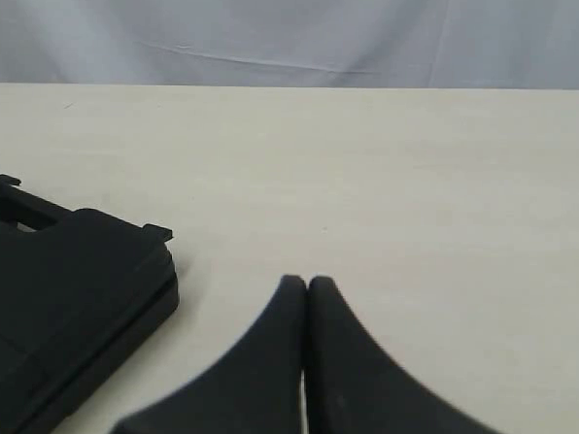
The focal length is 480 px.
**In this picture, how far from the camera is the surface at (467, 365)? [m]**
0.302

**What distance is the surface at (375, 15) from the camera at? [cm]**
90.9

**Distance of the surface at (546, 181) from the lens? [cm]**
45.2

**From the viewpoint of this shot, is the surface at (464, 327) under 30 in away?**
Yes.

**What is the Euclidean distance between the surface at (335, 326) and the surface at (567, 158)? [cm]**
48.0

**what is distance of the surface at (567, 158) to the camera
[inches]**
18.9

